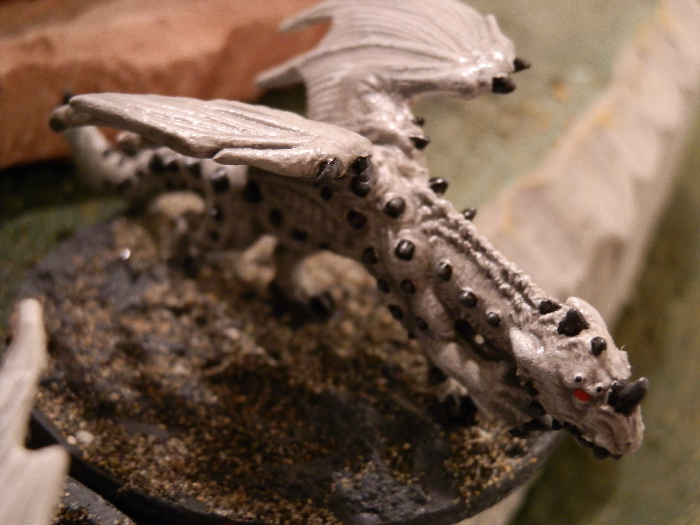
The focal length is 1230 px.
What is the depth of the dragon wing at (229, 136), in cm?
13.5
